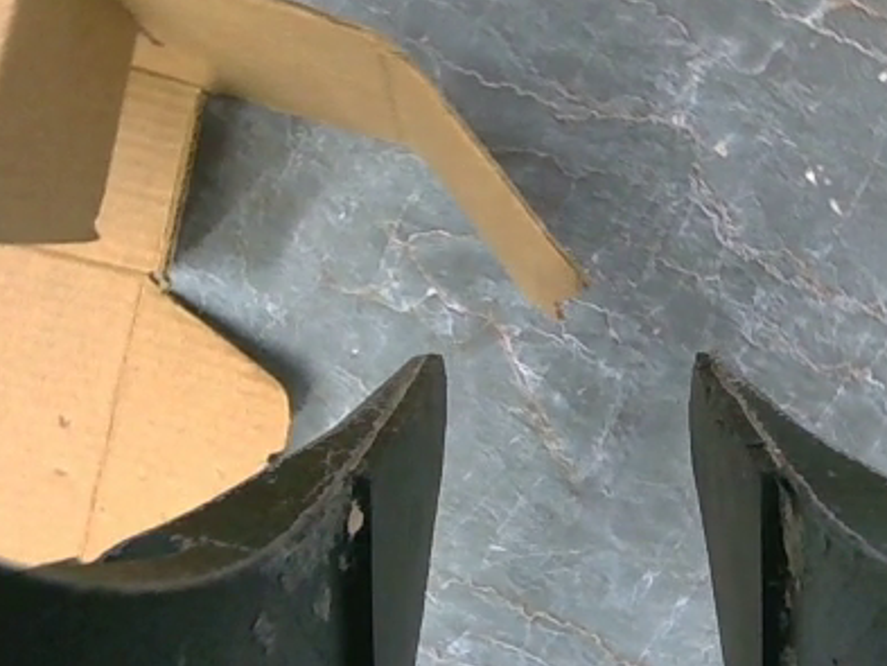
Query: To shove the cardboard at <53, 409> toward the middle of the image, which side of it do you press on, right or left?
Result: Left.
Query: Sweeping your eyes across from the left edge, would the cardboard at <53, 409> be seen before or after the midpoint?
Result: Before.
